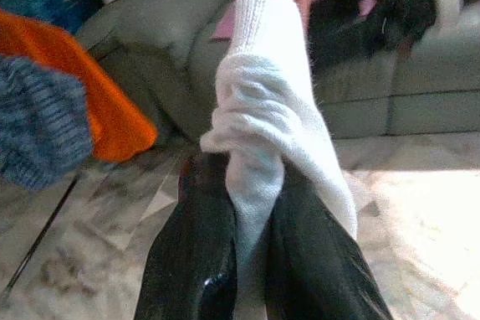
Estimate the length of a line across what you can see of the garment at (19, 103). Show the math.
Real span ~ 29.2 cm
Edge pixels: (11, 181), (25, 58)
Span in pixels = sqrt((25 - 11)**2 + (181 - 58)**2) = 124 px
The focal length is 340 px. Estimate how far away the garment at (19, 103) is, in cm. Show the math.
Depth = focal length * real span / span in pixels = 340 * 29.2 / 124 = 80.1 cm
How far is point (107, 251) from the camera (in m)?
1.096
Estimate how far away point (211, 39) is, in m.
0.960
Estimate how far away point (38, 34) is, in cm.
84.2
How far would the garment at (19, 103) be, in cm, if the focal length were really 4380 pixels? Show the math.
Depth = focal length * real span / span in pixels = 4380 * 29.2 / 124 = 1031.4 cm
